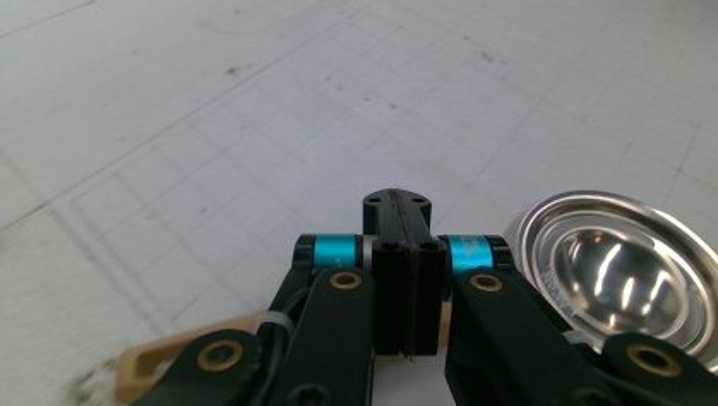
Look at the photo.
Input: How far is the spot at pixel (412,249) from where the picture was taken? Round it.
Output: roughly 0.07 m
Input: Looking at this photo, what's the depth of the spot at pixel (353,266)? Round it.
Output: roughly 0.08 m
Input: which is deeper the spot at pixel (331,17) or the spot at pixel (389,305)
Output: the spot at pixel (331,17)
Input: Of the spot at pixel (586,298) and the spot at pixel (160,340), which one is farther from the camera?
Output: the spot at pixel (586,298)
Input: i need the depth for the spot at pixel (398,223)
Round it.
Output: roughly 0.08 m
